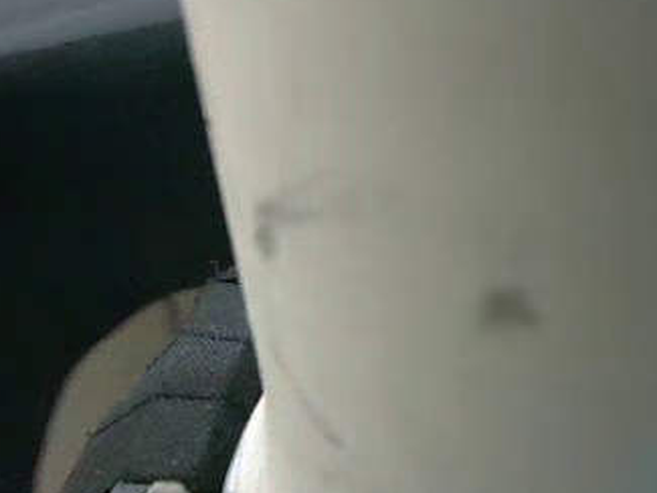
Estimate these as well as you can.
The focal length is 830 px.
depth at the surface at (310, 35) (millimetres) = 47
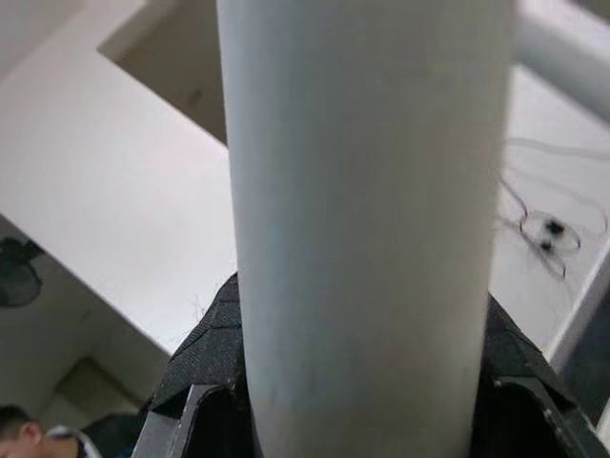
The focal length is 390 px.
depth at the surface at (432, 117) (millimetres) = 50
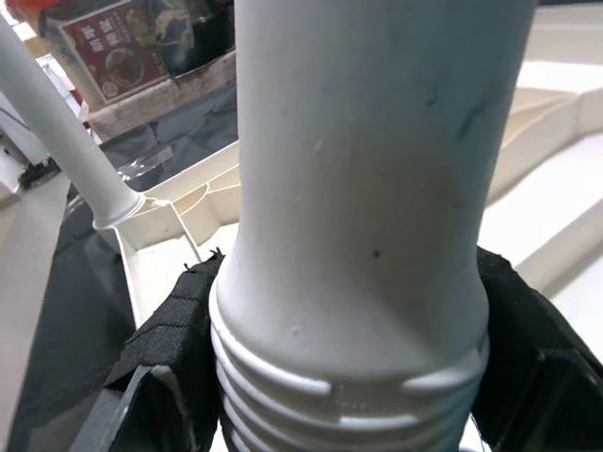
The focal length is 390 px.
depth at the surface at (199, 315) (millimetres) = 69
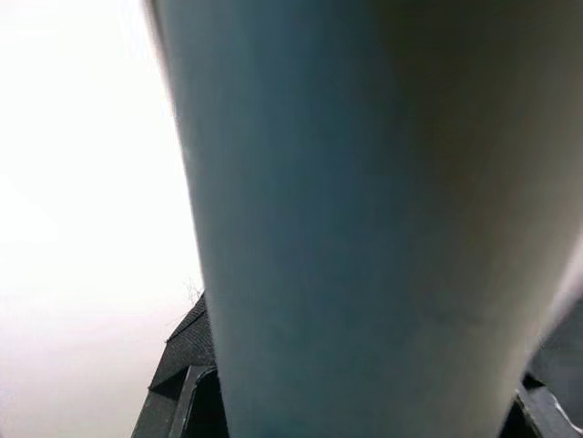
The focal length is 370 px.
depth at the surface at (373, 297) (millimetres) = 39
